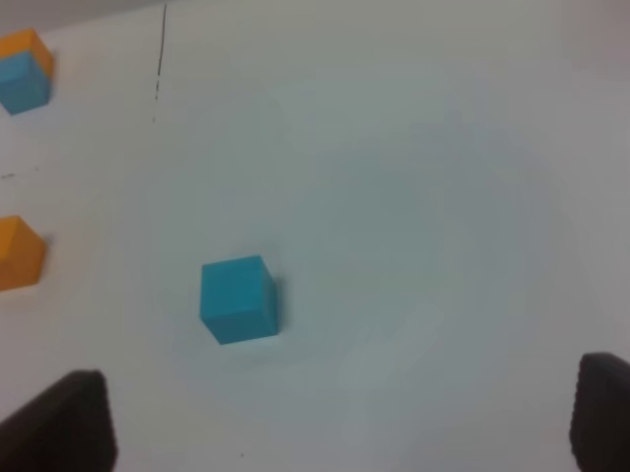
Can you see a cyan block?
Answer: yes
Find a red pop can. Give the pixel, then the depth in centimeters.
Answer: not visible
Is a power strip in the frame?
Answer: no
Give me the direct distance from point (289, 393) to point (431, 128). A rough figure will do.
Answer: about 26 cm
